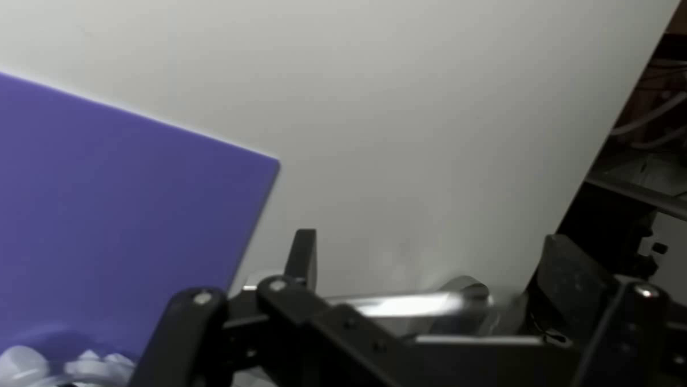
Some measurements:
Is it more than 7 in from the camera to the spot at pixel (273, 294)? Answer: no
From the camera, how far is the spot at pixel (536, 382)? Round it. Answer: 8 cm
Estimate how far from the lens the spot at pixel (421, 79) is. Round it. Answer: 30 cm
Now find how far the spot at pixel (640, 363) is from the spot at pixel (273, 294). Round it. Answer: 8 cm
